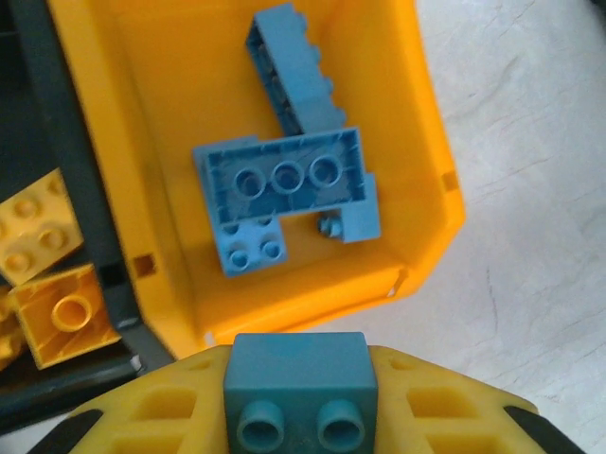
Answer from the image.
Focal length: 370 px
### Tell me how wide the blue brick located at column 310, row 172 is. Roughly is fine.
approx. 31 millimeters

### What's the physical length of the blue brick located at column 310, row 172? Roughly is fine.
approx. 64 millimeters

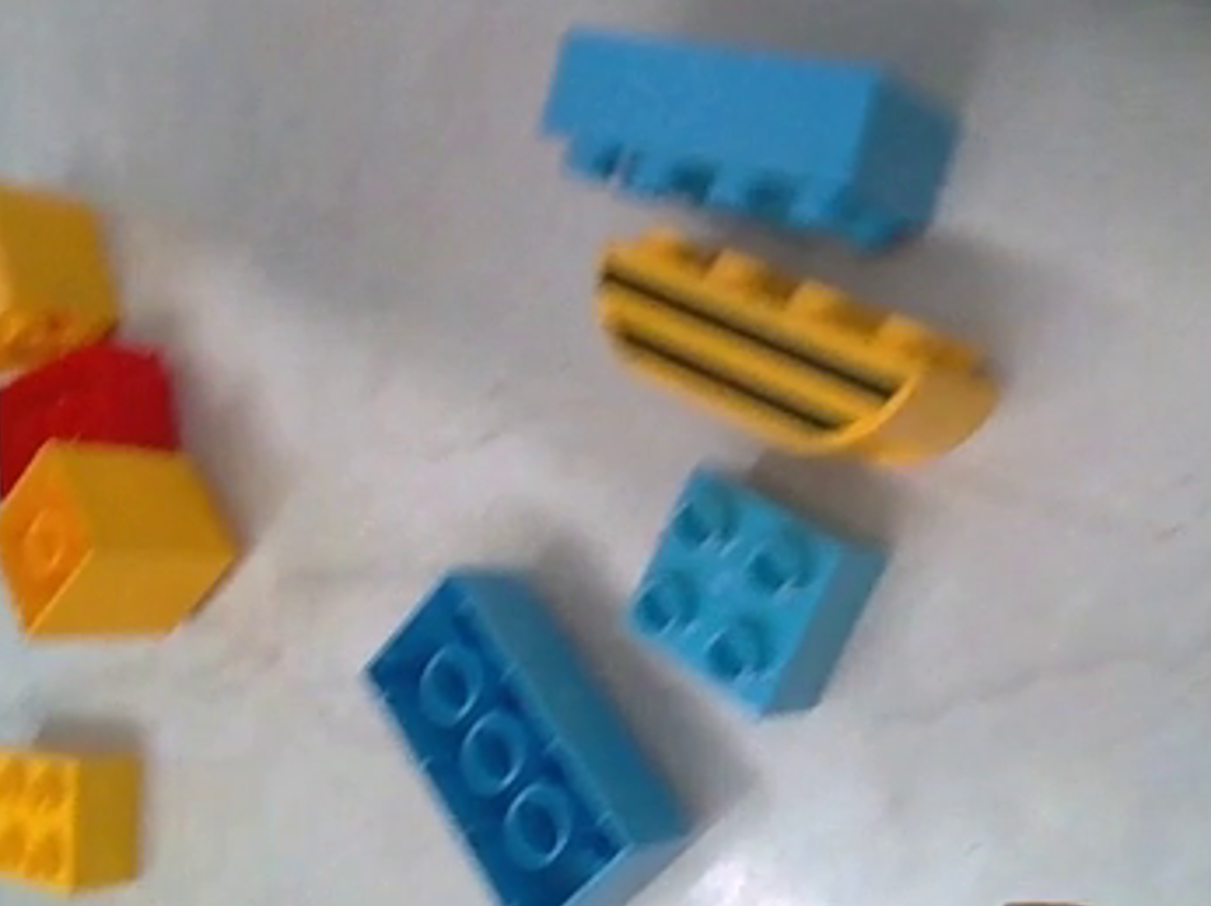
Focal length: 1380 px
### Tell me how wide the small square blue plastic brick located at column 754, row 596 is. Roughly is fine.
approx. 35 millimeters

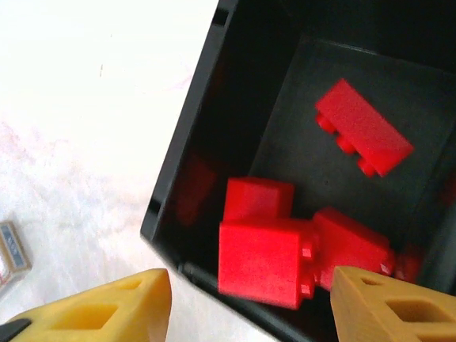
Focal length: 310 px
### Tell me how wide the smooth red block located at column 346, row 113 is. Roughly is fine.
approx. 24 millimeters

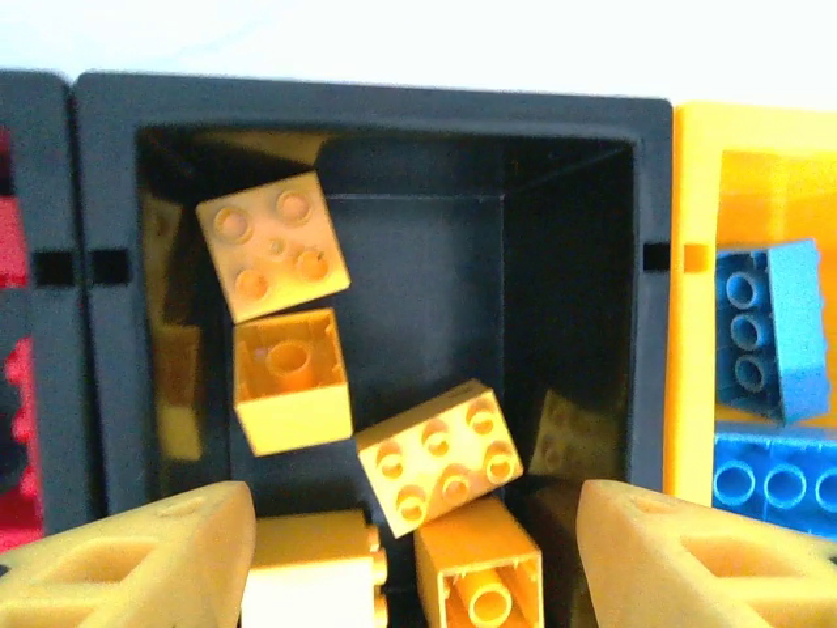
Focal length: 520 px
### Tell me how wide the yellow brick located at column 446, row 452 is. Roughly is fine.
approx. 47 millimeters

